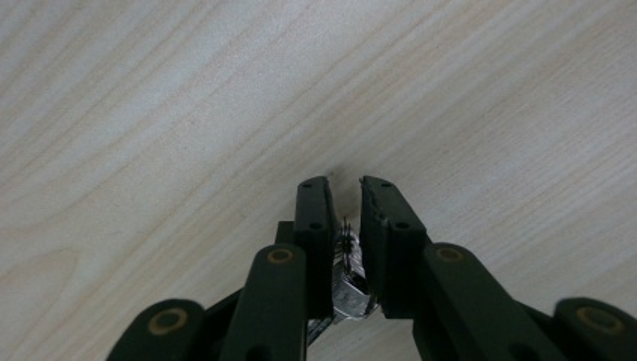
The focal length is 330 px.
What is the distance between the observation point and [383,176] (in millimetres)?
116

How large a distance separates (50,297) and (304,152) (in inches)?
4.53

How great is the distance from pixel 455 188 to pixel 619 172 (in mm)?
58

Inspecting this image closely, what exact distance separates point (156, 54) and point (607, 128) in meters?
0.155

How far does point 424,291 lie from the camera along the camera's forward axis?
0.225 ft

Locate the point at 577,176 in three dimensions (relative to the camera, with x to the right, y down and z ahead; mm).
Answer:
(92, -2, 115)

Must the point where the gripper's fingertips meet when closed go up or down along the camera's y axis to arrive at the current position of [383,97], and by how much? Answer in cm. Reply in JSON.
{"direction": "up", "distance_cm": 3.6}

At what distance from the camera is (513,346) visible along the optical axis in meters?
0.046

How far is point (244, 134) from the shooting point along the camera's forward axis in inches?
4.46

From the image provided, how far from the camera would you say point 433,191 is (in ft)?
0.382

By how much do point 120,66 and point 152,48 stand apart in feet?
0.042

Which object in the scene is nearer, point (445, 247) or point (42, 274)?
point (445, 247)

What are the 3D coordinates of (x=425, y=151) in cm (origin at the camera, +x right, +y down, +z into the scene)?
(3.7, -1.0, 11.4)

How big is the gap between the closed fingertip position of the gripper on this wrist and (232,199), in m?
0.041

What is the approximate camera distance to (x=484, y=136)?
0.112 m

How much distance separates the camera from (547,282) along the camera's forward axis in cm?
12.3

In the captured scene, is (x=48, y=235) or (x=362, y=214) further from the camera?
(x=48, y=235)

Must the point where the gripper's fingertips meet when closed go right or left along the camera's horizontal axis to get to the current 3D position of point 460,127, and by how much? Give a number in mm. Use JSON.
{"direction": "right", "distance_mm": 39}

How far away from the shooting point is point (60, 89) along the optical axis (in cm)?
11.1

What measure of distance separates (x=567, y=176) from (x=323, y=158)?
8.7 cm

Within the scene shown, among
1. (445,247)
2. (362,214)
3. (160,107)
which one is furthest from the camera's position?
(160,107)

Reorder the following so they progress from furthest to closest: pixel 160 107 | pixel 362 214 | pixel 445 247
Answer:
pixel 160 107 → pixel 362 214 → pixel 445 247

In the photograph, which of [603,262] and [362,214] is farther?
[603,262]

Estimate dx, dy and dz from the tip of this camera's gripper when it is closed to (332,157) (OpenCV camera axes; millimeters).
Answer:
(-5, -16, 1)

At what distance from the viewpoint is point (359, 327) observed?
0.418 ft

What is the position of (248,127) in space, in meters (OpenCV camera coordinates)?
(-0.024, -0.019, 0.113)

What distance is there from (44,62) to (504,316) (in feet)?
0.487
